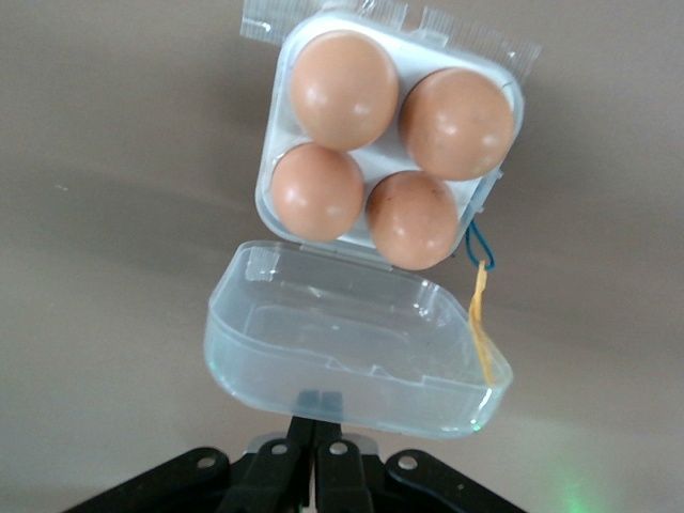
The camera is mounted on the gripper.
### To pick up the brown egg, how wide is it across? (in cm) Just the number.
4.1

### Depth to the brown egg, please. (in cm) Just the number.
14.9

